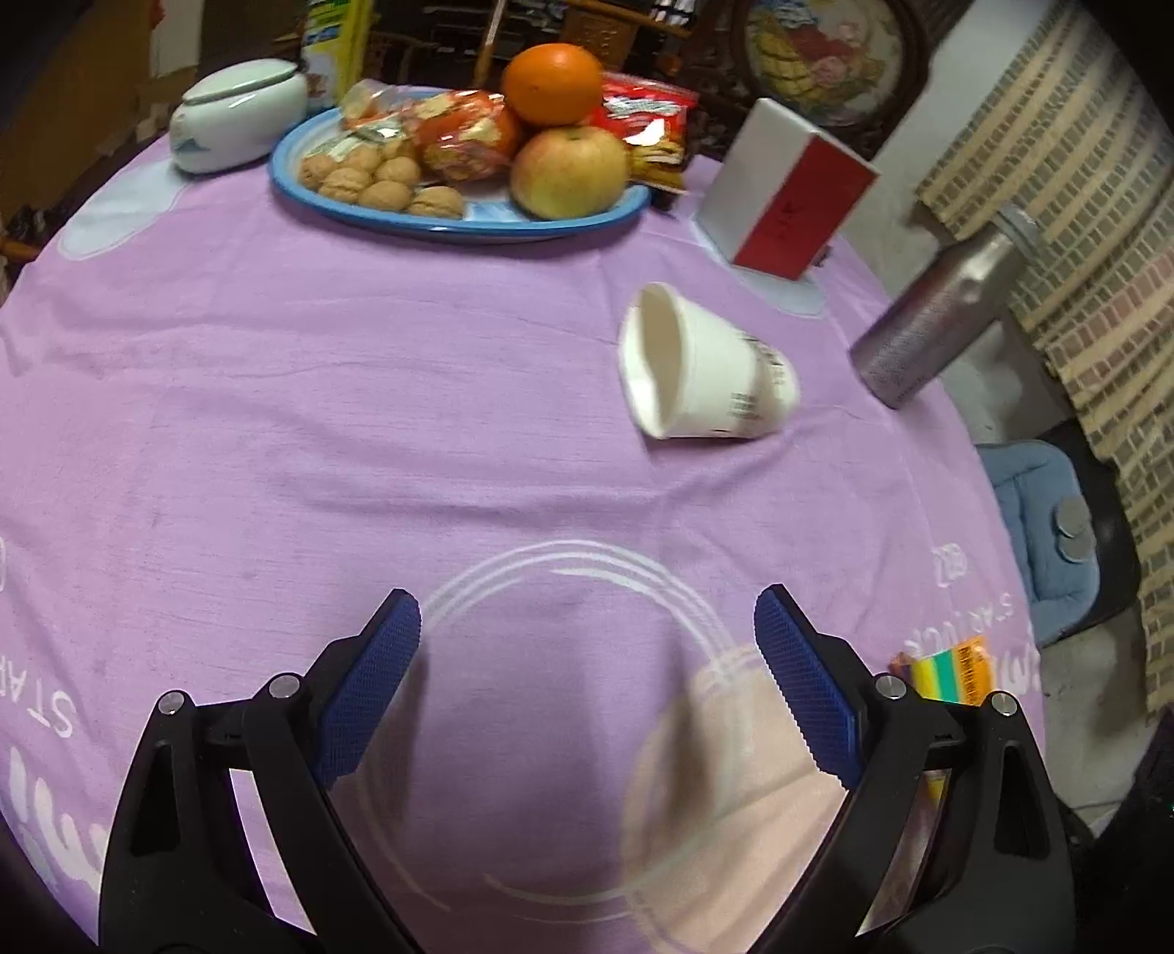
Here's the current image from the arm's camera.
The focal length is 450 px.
Q: Given the purple cloth at (367, 410) and the blue plate at (455, 220), return the one closer to the camera. Use a full sentence.
A: Between the purple cloth at (367, 410) and the blue plate at (455, 220), the one closer to the camera is the purple cloth.
Q: width check, the white paper cup at (696, 373) vs 0.04 m: is it wider
Yes or no?
A: Yes
Q: Tell me: the steel bottle at (940, 323) or the white paper cup at (696, 373), which is nearer the camera? Use a full sentence.
A: In this photo, of the steel bottle at (940, 323) and the white paper cup at (696, 373), the one closer to the camera is the white paper cup.
